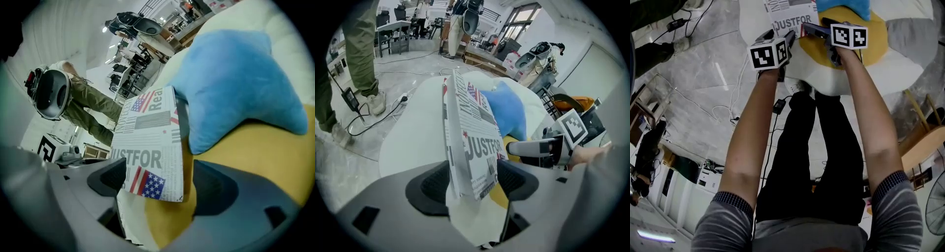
Q: What distance is the spot at x=117, y=79 from the camera at (cm)?
A: 262 cm
Q: What distance is the spot at x=142, y=74 from the camera at (cm)?
A: 207 cm
Q: What distance is the spot at x=118, y=77 from the camera at (cm)?
A: 251 cm
Q: What distance is the spot at x=127, y=84 from the camera at (cm)?
A: 252 cm
Q: What distance is the spot at x=147, y=81 from the camera at (cm)?
A: 222 cm
Q: What distance is the spot at x=101, y=72 from the camera at (cm)?
A: 325 cm
